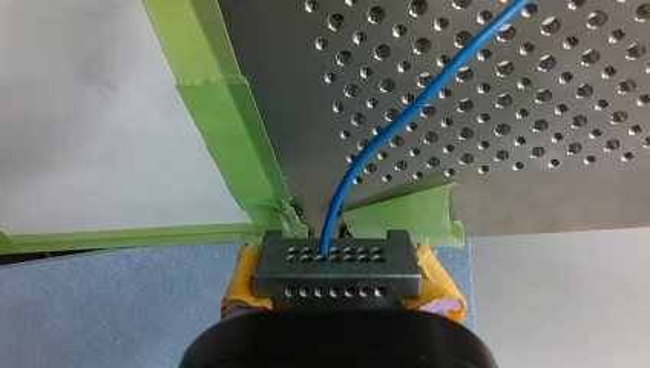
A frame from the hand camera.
**Compared with the spot at pixel <91, 335>, is the perforated table @ <537, 177> farther from the camera?**
no

**Compared with the spot at pixel <26, 54>, is the spot at pixel <537, 230> farther from the camera?**
yes

**Compared with the spot at pixel <272, 210>, is the spot at pixel <51, 57> farther from the camera?**
no

**Compared with the spot at pixel <374, 221>, is the spot at pixel <154, 82> farther from the camera?**
no

**I want to know how far the spot at pixel <272, 210> is from the spot at pixel <26, 54>. Measure in mm. Leave out the unit.**
181

